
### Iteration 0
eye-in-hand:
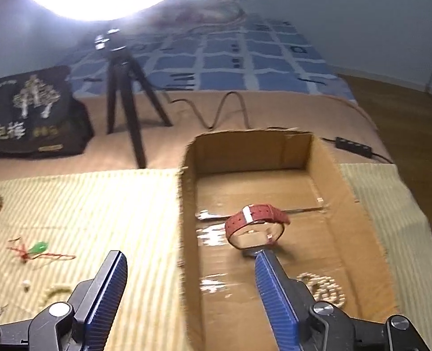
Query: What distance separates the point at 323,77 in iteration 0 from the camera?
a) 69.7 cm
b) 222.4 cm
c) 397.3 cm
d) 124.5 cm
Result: a
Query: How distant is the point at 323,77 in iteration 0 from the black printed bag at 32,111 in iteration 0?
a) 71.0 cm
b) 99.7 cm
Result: a

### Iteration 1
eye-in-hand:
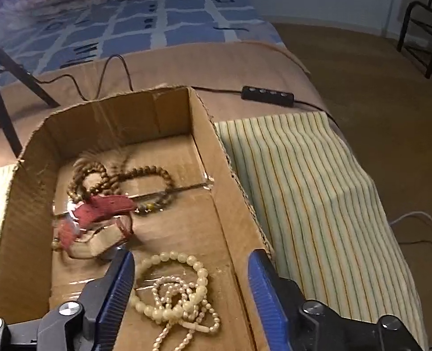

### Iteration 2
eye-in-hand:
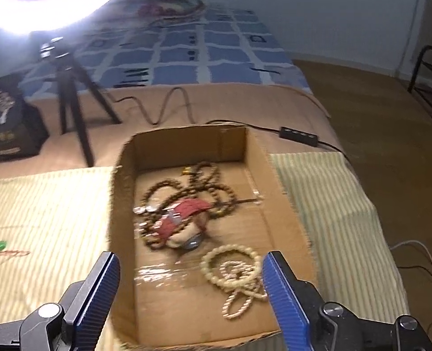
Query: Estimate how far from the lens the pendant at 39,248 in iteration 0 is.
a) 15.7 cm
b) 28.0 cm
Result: b
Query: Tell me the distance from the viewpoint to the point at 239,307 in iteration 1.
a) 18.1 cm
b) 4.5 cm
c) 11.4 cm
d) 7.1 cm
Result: a

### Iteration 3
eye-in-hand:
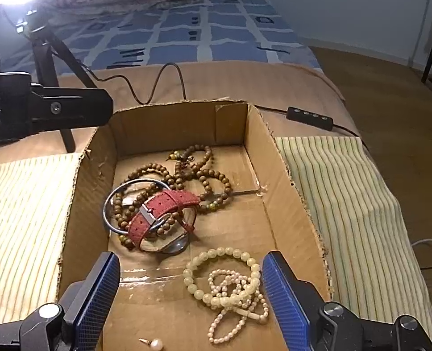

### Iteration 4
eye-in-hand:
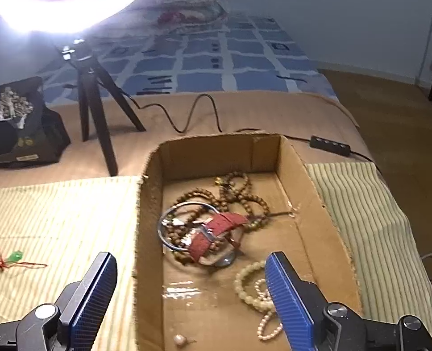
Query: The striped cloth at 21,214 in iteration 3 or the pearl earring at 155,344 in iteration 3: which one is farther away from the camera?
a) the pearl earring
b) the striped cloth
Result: b
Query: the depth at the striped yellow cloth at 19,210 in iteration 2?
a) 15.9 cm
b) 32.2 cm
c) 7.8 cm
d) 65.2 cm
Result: b

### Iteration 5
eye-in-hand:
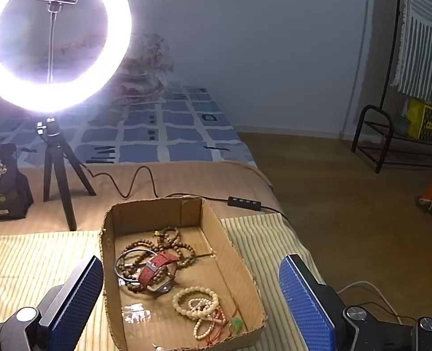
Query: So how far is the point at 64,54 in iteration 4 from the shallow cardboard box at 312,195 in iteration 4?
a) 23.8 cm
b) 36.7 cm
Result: b
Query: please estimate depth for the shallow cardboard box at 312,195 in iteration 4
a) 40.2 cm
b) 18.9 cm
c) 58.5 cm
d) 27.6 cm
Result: d
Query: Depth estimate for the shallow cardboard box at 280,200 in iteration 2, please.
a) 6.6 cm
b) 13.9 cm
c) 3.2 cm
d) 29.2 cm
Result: d
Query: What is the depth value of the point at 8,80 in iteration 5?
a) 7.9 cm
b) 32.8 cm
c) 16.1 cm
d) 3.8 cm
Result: b
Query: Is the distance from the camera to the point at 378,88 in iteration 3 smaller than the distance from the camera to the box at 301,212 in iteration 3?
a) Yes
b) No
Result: b
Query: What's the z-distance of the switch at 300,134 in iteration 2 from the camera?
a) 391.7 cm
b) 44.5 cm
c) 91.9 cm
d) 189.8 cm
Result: b
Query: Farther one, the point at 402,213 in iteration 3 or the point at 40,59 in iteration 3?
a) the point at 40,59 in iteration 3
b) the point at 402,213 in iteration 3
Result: b
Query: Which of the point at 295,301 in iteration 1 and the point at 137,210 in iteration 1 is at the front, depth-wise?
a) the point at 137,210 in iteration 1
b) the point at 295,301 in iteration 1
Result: b
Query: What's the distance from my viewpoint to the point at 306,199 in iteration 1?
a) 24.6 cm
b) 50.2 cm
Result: a
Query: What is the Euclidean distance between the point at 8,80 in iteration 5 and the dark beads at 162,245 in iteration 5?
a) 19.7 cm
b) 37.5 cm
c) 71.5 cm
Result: b
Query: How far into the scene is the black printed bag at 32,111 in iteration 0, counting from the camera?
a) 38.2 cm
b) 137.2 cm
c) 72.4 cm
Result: a
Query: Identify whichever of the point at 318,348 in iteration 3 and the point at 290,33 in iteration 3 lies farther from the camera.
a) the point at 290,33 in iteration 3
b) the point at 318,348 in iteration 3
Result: a
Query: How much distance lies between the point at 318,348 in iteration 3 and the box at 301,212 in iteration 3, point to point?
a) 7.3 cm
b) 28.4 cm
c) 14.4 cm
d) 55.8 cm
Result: c
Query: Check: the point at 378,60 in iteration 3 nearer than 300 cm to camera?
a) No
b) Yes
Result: b
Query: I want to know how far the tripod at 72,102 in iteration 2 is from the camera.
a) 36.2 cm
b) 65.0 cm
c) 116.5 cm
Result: a
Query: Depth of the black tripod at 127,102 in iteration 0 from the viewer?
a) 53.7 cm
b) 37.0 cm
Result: b
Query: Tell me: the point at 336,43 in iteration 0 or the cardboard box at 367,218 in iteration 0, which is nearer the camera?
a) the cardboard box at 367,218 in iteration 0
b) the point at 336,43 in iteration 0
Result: a
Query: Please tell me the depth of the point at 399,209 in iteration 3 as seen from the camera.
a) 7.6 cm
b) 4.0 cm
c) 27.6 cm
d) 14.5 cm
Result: c
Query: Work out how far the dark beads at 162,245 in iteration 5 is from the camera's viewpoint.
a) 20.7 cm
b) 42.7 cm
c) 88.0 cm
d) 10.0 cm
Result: b
